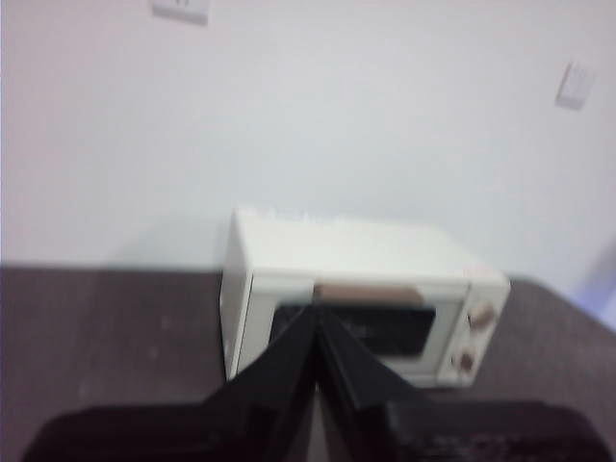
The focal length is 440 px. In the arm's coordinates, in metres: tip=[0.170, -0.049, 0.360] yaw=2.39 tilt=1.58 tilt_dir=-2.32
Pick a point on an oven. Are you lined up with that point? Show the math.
Oven: at (361, 297)
Going straight down, the gripper lands: below the image
Offset right in the image ≈ 0.090 m
Offset up in the image ≈ 0.361 m
Image right, in the arm's axes = (cos(yaw), sin(yaw)) = (cos(2.39), sin(2.39)) = (-0.731, 0.683)
Image up, in the arm's axes = (-sin(yaw), cos(yaw)) = (-0.683, -0.731)
Move = offset right · image right + offset up · image up = 0.090 · (-0.731, 0.683) + 0.361 · (-0.683, -0.731) = (-0.312, -0.202) m
New position = tip + move = (0.170, -0.049) + (-0.312, -0.202) = (-0.142, -0.251) m
Distance to move = √((-0.312)² + (-0.202)²) = 0.372 m
Lined up (within 0.02 m)? 0.372 ≥ 0.02, so no
